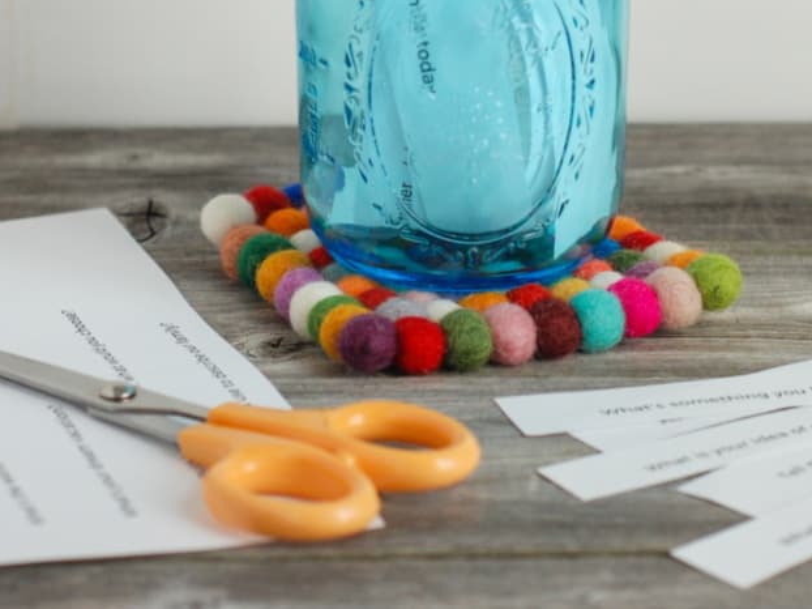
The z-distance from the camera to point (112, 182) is 80 centimetres.
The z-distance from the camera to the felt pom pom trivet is 67 centimetres.
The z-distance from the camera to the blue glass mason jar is 68 centimetres.
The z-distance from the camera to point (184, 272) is 73 centimetres.
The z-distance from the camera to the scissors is 60 centimetres.
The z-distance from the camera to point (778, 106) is 87 centimetres.
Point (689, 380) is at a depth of 66 centimetres.
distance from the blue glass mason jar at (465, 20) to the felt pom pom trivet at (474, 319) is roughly 7 centimetres
